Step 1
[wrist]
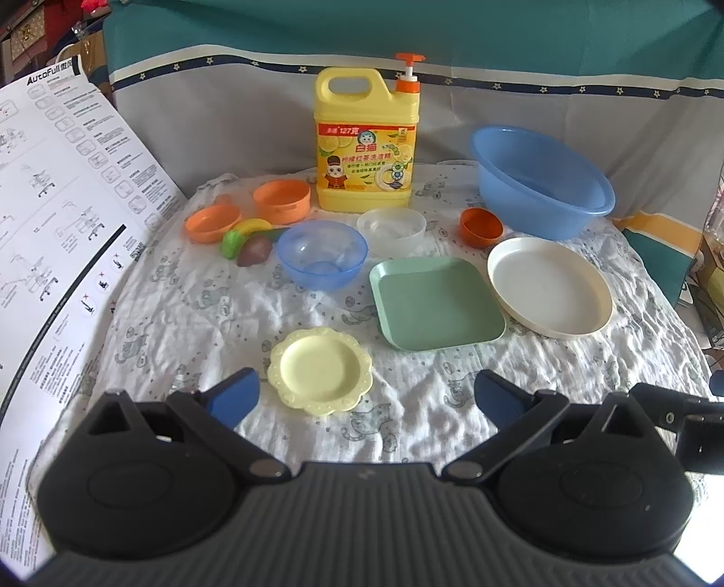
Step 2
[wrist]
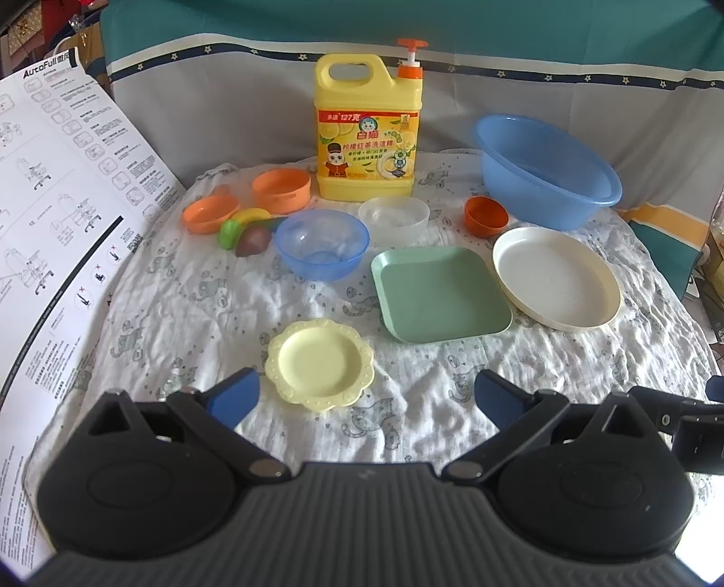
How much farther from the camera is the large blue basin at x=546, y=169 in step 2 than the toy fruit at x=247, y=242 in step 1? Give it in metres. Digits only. 0.152
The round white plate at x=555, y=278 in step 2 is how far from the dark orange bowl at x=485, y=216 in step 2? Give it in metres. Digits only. 0.139
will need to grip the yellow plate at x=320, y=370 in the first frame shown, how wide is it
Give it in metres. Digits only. 0.101
